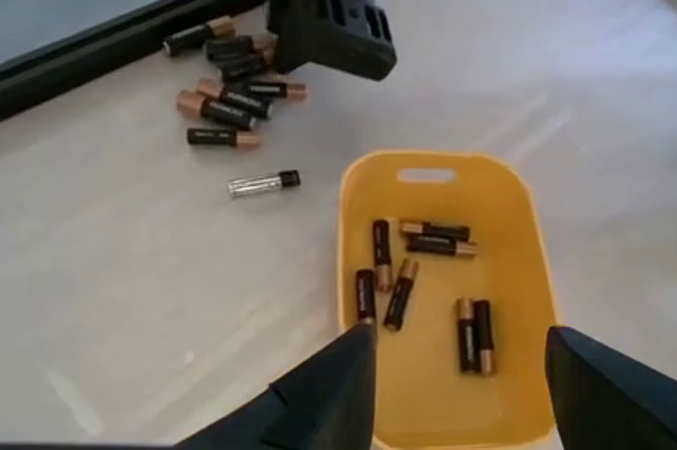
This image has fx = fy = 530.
1. What's the sideways correction so the jaws line up with the Duracell battery at (196, 106)? No need to be exact.
Left by 0.14 metres
2. What's the sideways correction so the jaws line up with the small battery at (366, 275)? No need to be exact.
Left by 0.03 metres
3. How far must the end effector travel sideways and vertically to aim directly at the orange tray at (449, 413)? No need to be exact.
Right by 0.02 metres and down by 0.12 metres
